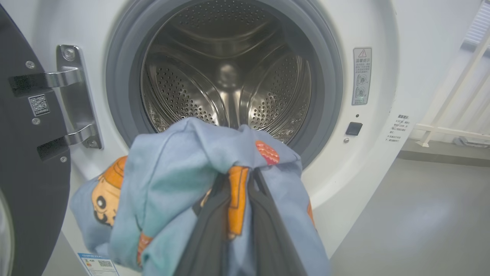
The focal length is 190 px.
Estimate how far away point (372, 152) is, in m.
0.309
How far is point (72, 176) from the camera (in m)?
0.280
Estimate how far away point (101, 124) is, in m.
0.268
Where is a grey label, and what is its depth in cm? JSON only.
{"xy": [361, 52], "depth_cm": 25.0}
